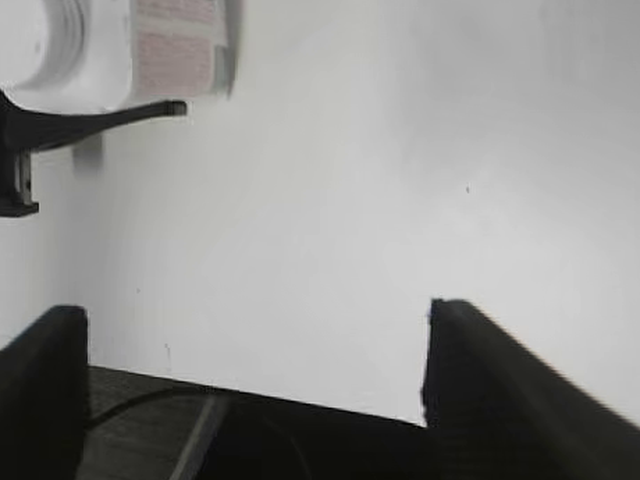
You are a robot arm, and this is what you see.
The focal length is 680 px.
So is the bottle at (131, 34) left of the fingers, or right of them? left
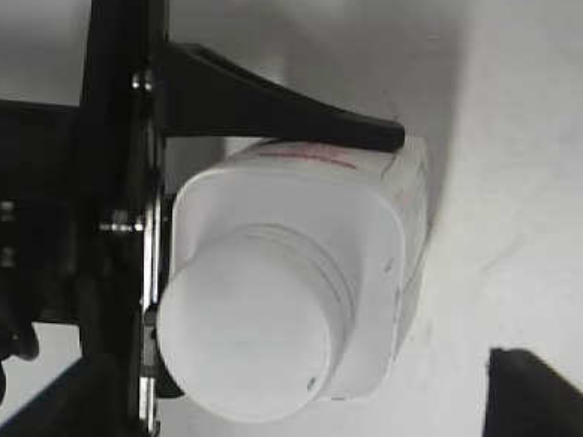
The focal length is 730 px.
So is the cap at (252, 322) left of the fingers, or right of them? left
